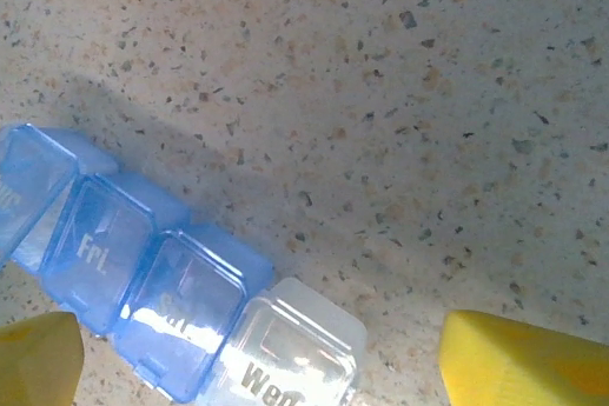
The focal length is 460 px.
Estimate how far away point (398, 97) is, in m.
0.11
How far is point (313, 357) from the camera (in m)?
0.10
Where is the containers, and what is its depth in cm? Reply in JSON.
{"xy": [146, 283], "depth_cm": 11.9}
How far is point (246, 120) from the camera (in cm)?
13.0
